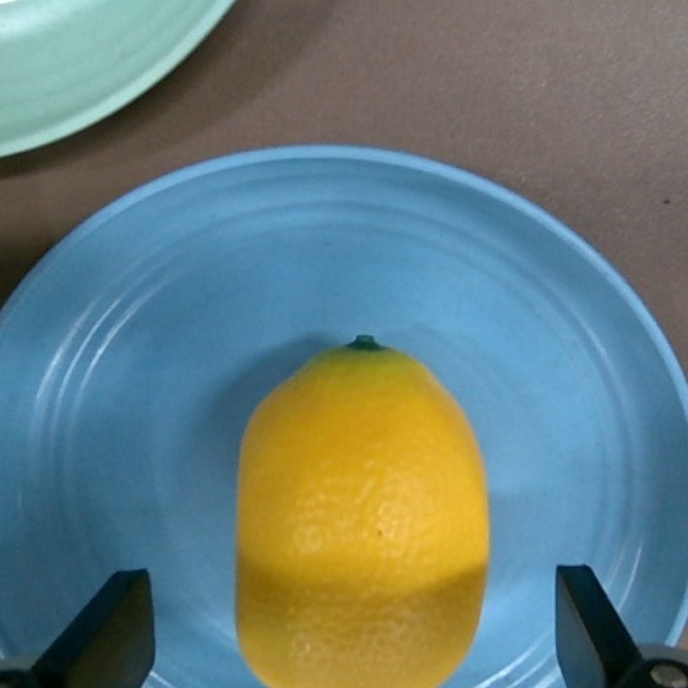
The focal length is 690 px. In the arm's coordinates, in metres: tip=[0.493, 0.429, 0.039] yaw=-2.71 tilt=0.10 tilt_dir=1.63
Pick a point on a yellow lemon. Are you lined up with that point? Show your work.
Yellow lemon: at (360, 514)
Where the gripper would land: (354, 579)
Offset right in the image ≈ 0.004 m
Offset up in the image ≈ 0.028 m
Image right, in the arm's axes = (cos(yaw), sin(yaw)) = (cos(-2.71), sin(-2.71)) = (-0.908, -0.418)
Image up, in the arm's axes = (-sin(yaw), cos(yaw)) = (0.418, -0.908)
Move = offset right × image right + offset up × image up = 0.004 × (-0.908, -0.418) + 0.028 × (0.418, -0.908) = (0.008, -0.027) m
Goal = tip + move = (0.493, 0.429) + (0.008, -0.027) = (0.501, 0.402) m
Length of the move = √(0.008² + (-0.027)²) = 0.028 m
Lined up (within 0.02 m)? 0.028 ≥ 0.02, so no
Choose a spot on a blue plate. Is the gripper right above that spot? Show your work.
Blue plate: at (78, 417)
Where the gripper would land: (354, 579)
Offset right in the image ≈ -0.075 m
Offset up in the image ≈ 0.032 m
Image right, in the arm's axes = (cos(yaw), sin(yaw)) = (cos(-2.71), sin(-2.71)) = (-0.908, -0.418)
Image up, in the arm's axes = (-sin(yaw), cos(yaw)) = (0.418, -0.908)
Move = offset right × image right + offset up × image up = -0.075 × (-0.908, -0.418) + 0.032 × (0.418, -0.908) = (0.081, 0.002) m
Goal = tip + move = (0.493, 0.429) + (0.081, 0.002) = (0.574, 0.431) m
Length of the move = √(0.081² + 0.002²) = 0.081 m
Lined up (within 0.02 m)? 0.081 ≥ 0.02, so no
